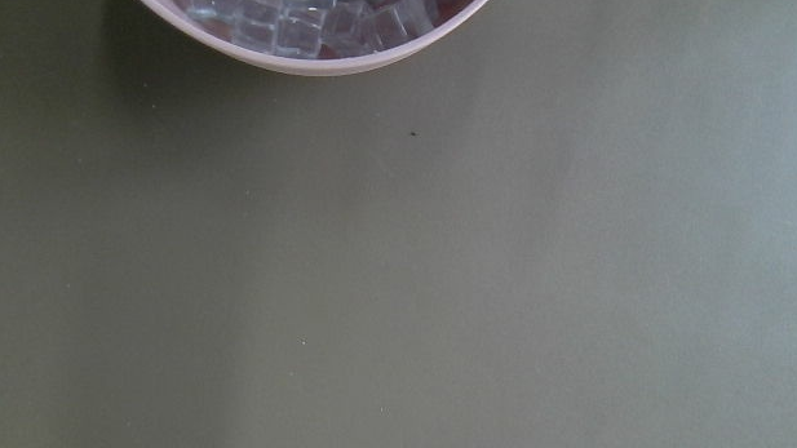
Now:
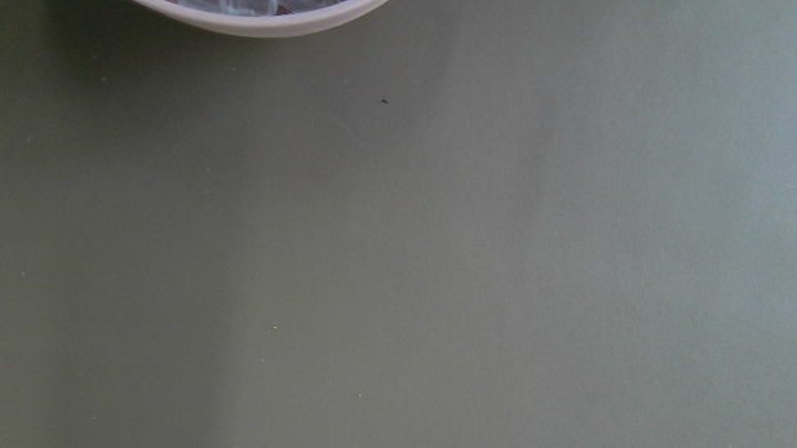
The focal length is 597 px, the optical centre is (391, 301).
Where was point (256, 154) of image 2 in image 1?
[292, 179]
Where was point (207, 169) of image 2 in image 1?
[245, 192]
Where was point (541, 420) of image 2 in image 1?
[552, 438]
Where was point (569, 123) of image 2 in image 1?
[584, 159]
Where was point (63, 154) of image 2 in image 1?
[112, 174]
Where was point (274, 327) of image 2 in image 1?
[302, 342]
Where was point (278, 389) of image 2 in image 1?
[304, 401]
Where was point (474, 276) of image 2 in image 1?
[492, 300]
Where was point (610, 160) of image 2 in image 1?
[622, 195]
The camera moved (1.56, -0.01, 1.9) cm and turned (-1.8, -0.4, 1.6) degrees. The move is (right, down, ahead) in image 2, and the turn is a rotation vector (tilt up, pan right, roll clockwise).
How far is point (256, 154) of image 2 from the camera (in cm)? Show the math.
In image 1: (292, 179)
Lens distortion: small
Without the rotation = (292, 179) rotated by (1.8, 0.4, -1.6) degrees = (292, 162)
Disparity in x = 292 − 256 = 36 px
Pixels from centre = 292 − 391 = -99 px
Depth = (focal length × move right − pixels from centre × move ahead) / disparity = (597 × 1.56 − (-99) × 1.9) / 36 = (931.32 − (-188.1)) / 36 = 1119.42 / 36 = 31.1 cm
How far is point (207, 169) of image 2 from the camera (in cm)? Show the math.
In image 1: (245, 192)
Lens distortion: small
Without the rotation = (245, 192) rotated by (1.8, 0.4, -1.6) degrees = (245, 177)
Disparity in x = 245 − 207 = 38 px
Pixels from centre = 245 − 391 = -146 px
Depth = (focal length × move right − pixels from centre × move ahead) / disparity = (597 × 1.56 − (-146) × 1.9) / 38 = (931.32 − (-277.4)) / 38 = 1208.72 / 38 = 31.8 cm
